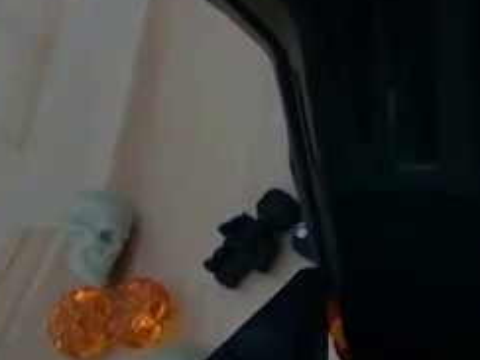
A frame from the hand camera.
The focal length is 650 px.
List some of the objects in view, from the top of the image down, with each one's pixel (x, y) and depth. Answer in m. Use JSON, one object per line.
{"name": "white skull", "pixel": [99, 227], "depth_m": 0.217}
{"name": "black skeleton figurine", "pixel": [250, 242], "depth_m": 0.201}
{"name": "orange faceted bead", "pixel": [146, 309], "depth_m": 0.206}
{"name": "orange faceted bead", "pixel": [81, 319], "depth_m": 0.213}

